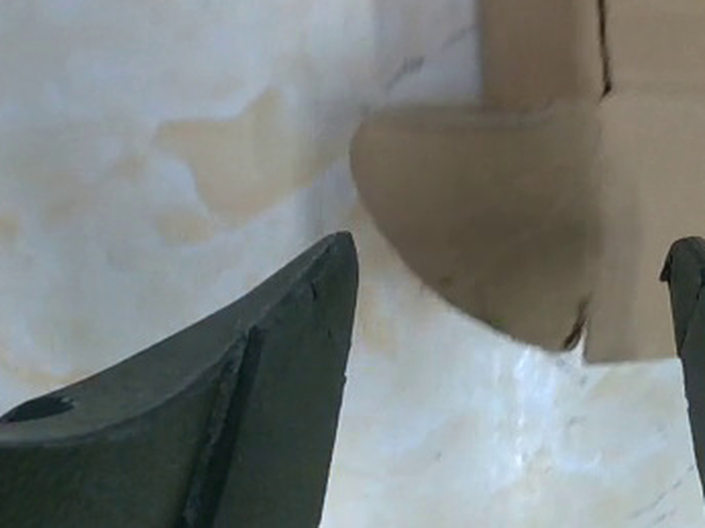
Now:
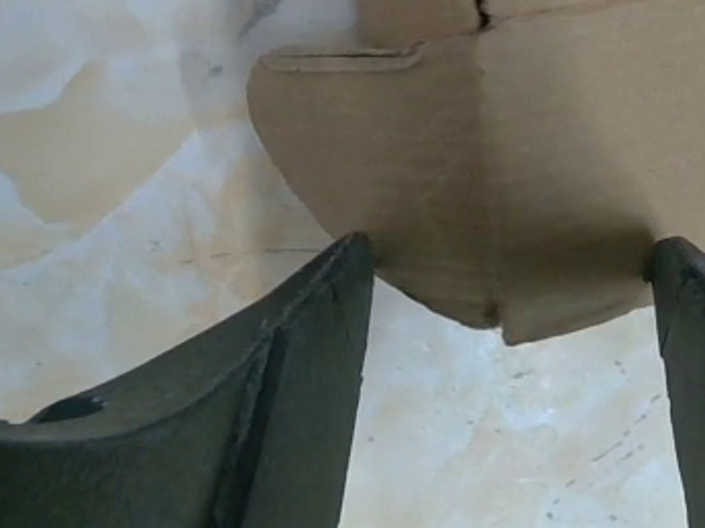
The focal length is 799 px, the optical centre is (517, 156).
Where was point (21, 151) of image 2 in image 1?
[204, 151]
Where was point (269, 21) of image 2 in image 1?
[412, 78]
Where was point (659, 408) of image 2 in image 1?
[693, 478]
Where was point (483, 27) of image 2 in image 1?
[606, 93]
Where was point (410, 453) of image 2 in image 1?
[469, 476]
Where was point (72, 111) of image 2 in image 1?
[249, 125]
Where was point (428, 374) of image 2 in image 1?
[496, 404]
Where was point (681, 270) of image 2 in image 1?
on the gripper
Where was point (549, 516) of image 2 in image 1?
out of view
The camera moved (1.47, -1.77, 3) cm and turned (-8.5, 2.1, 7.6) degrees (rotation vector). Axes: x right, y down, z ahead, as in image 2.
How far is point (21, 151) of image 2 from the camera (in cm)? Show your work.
Match in image 1: (204, 151)
Lens distortion: small
Corrected for the turn = (204, 151) rotated by (8.5, -2.1, -7.6) degrees = (161, 76)
Parallax in x = 161 - 21 = 140 px
Pixels from centre = 161 - 517 = -356 px
Depth = (focal length * move right - pixels from centre * move ahead) / parallax = (799 * 1.47 - (-356) * 3) / 140 = (1174.53 - (-1068)) / 140 = 2242.53 / 140 = 16.0 cm
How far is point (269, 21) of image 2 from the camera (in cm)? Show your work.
Match in image 1: (412, 78)
Lens distortion: small
Corrected for the turn = (412, 78) rotated by (8.5, -2.1, -7.6) degrees = (361, -28)
Parallax in x = 361 - 269 = 92 px
Pixels from centre = 361 - 517 = -156 px
Depth = (focal length * move right - pixels from centre * move ahead) / parallax = (799 * 1.47 - (-156) * 3) / 92 = (1174.53 - (-468)) / 92 = 1642.53 / 92 = 17.9 cm
